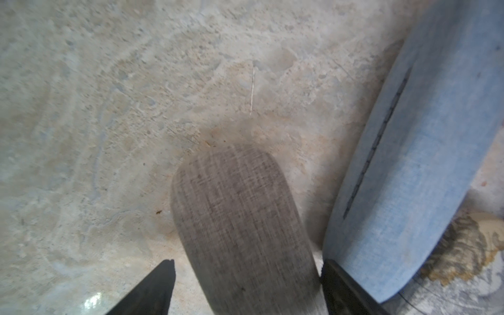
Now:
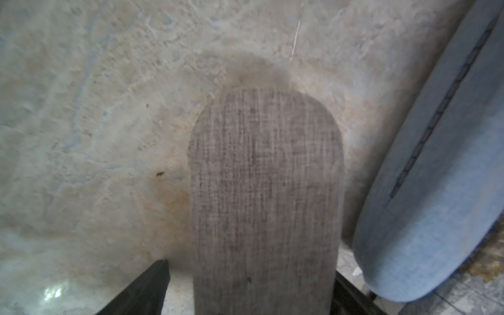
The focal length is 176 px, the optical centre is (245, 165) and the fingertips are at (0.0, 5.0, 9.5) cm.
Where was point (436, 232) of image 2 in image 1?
[375, 249]
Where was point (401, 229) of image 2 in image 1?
[348, 247]
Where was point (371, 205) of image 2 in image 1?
[332, 224]
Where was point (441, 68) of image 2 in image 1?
[377, 106]
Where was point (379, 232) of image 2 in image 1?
[336, 249]
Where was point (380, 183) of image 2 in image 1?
[338, 205]
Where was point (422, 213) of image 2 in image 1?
[362, 234]
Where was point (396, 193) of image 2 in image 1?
[346, 215]
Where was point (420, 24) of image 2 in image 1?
[359, 68]
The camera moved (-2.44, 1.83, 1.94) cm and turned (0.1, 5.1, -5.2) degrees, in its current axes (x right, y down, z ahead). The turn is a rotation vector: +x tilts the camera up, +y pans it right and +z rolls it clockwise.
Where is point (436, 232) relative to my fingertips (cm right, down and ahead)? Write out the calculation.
In image 1: (375, 249)
Lens distortion: small
Without the rotation = (375, 249) rotated by (-0.1, -5.1, 5.2) degrees = (345, 255)
Shift in x = 345 - 436 = -91 px
Pixels from centre = 345 - 245 = 100 px
Depth = (focal length * move right - pixels from centre * move ahead) / shift = (176 * (-2.44) - 100 * 1.94) / (-91) = (-429.44 - 194) / (-91) = -623.44 / (-91) = 6.9 cm
Right of the camera ≈ 7.6 cm
Down from the camera ≈ 2.4 cm
From the fingertips = (right, down, depth) - fingertips = (7.6, 2.4, 6.9) - (0.0, 5.0, 9.5) = (7.6, -2.6, -2.6) cm
Is that point where the fingertips would close? no
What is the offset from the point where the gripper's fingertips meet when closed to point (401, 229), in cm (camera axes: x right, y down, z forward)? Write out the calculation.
In image 1: (348, 247)
Lens distortion: small
Without the rotation = (348, 247) rotated by (-0.1, -5.1, 5.2) degrees = (321, 252)
Shift in x = 321 - 401 = -80 px
Pixels from centre = 321 - 245 = 76 px
Depth = (focal length * move right - pixels from centre * move ahead) / shift = (176 * (-2.44) - 76 * 1.94) / (-80) = (-429.44 - 147.44) / (-80) = -576.88 / (-80) = 7.2 cm
Right of the camera = (x - centre x) * depth / focal length = (401 - 245) * 7.2 / 176 = 6.4 cm
Down from the camera = (y - centre y) * depth / focal length = (229 - 165) * 7.2 / 176 = 2.6 cm
From the fingertips = (right, down, depth) - fingertips = (6.4, 2.6, 7.2) - (0.0, 5.0, 9.5) = (6.4, -2.4, -2.3) cm
Is that point where the fingertips would close? no
